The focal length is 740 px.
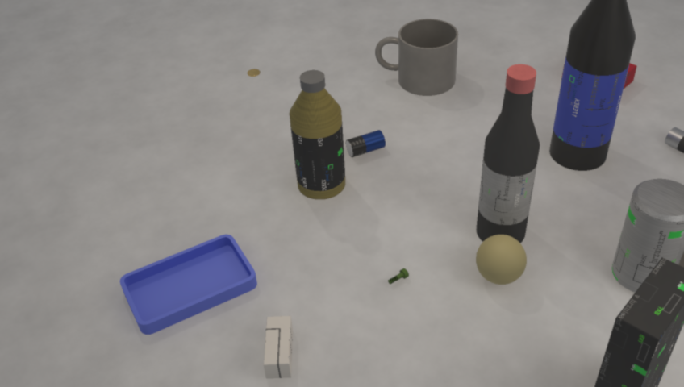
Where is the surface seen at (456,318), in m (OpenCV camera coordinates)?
(0.126, 0.138, 0.824)

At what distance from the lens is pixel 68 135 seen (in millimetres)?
1112

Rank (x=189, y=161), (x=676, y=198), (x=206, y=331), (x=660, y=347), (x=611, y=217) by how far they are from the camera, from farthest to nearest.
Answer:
1. (x=189, y=161)
2. (x=611, y=217)
3. (x=206, y=331)
4. (x=676, y=198)
5. (x=660, y=347)

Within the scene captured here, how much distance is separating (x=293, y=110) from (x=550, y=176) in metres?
0.355

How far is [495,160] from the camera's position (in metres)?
0.817

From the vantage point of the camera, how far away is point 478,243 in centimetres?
90.7

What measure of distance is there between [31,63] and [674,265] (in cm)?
107.1

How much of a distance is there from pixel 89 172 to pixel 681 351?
2.568 ft

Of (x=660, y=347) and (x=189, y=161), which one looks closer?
(x=660, y=347)

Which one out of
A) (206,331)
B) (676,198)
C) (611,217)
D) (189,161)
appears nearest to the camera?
(676,198)

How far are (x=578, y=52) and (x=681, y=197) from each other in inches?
8.74

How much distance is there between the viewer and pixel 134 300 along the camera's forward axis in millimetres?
862

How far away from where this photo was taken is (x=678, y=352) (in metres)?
0.776

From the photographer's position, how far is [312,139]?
912 millimetres

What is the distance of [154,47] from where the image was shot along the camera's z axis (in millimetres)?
1293

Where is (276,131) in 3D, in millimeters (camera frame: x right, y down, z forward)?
(-97, -91, 1095)

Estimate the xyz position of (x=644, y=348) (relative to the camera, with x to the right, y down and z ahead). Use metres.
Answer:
(0.246, 0.127, 0.607)

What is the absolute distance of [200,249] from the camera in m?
0.903

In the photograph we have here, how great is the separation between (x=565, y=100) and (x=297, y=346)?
0.460 metres

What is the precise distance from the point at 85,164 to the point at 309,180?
338 millimetres

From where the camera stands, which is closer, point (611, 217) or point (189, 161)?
point (611, 217)

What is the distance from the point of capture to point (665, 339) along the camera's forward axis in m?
0.625
